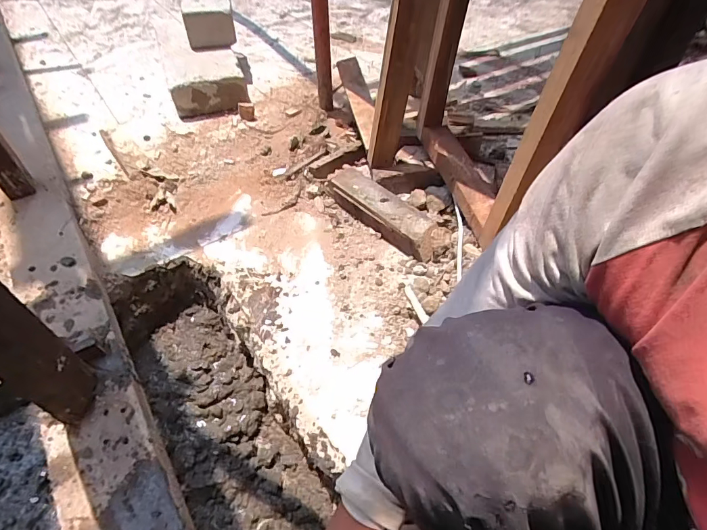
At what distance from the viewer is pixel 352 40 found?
1.558 metres

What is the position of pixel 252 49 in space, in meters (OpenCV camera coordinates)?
(-0.340, -0.736, 1.465)

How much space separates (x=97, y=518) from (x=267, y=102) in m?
1.042

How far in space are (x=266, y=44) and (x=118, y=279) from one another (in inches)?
41.74

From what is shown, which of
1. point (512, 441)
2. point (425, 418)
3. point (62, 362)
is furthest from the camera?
point (62, 362)

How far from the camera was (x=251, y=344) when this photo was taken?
29.39 inches

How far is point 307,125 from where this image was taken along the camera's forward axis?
3.766 feet

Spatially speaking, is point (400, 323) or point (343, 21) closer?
point (400, 323)

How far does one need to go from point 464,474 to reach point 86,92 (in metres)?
1.468

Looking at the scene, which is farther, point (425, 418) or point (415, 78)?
point (415, 78)

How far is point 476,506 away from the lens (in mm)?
177

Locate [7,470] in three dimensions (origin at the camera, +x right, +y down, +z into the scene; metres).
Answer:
(-0.561, 0.335, 0.722)

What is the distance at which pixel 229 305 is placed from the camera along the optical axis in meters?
0.789

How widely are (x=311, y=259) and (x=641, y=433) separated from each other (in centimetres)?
66.8

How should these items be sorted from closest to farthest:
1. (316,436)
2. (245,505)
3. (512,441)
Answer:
1. (512,441)
2. (316,436)
3. (245,505)

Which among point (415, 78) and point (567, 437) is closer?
point (567, 437)

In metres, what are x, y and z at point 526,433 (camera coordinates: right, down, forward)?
(0.071, 0.070, 0.171)

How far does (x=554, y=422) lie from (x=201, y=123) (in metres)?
1.179

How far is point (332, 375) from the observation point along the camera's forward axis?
26.86 inches

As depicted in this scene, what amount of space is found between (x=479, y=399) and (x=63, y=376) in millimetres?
540

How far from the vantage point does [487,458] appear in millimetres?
173

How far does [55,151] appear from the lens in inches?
42.67

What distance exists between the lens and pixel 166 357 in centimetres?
85.5
